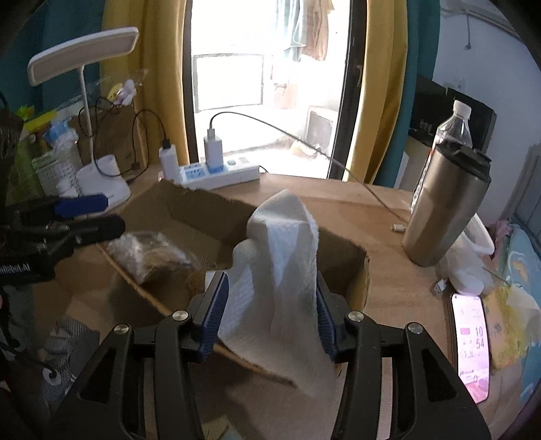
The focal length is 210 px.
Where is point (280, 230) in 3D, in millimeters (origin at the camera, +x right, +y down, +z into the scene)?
(7, 5, 103)

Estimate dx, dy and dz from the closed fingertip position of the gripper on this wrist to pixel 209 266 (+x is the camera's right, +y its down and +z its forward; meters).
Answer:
(-0.068, 0.015, 0.102)

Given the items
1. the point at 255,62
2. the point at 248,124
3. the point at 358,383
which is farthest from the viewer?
the point at 248,124

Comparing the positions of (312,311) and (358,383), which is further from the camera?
(312,311)

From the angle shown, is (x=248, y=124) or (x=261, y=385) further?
(x=248, y=124)

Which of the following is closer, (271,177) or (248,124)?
(271,177)

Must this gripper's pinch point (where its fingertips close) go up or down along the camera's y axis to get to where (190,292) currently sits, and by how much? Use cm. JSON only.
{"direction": "down", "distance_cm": 3.5}

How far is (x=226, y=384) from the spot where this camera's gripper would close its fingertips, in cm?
11.1

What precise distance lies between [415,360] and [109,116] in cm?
49.1

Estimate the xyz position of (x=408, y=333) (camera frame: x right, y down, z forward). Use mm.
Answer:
(54, 43, 57)

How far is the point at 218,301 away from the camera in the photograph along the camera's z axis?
91mm

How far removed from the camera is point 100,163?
0.966ft

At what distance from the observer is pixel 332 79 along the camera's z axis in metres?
1.179

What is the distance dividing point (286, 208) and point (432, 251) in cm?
23.2

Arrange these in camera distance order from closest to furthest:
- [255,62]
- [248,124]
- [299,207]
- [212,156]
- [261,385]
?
[299,207]
[261,385]
[212,156]
[255,62]
[248,124]

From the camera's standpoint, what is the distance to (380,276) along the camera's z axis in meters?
0.225

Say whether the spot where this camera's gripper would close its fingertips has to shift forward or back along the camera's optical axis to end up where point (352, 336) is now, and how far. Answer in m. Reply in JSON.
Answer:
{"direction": "back", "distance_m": 0.064}

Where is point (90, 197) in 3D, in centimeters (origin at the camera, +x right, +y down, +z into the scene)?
(-17.2, -2.3, 14.7)

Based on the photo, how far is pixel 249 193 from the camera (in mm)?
357

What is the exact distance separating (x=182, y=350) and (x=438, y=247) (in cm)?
29.1

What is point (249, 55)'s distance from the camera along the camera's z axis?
132.3 cm

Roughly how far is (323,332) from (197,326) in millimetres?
50

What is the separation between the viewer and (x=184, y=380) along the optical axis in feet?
0.145

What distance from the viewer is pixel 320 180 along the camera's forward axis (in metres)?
0.396

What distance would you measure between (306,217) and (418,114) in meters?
1.482

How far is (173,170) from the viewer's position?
0.303 metres

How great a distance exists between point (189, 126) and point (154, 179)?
0.337 m
